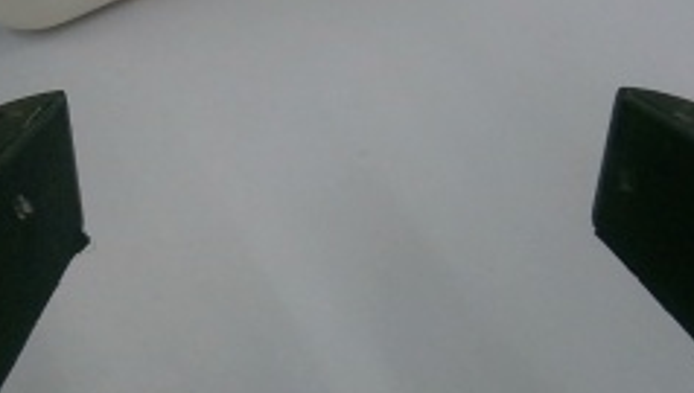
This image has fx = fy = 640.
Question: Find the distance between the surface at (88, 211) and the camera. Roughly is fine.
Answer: approx. 24 centimeters

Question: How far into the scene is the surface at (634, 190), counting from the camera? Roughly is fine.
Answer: approx. 10 centimeters

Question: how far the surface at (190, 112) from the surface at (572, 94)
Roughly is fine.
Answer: approx. 17 centimeters

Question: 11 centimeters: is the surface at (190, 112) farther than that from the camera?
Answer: yes

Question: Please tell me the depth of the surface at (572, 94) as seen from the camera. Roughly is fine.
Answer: approx. 28 centimeters

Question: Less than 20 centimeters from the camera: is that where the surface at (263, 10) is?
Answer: no

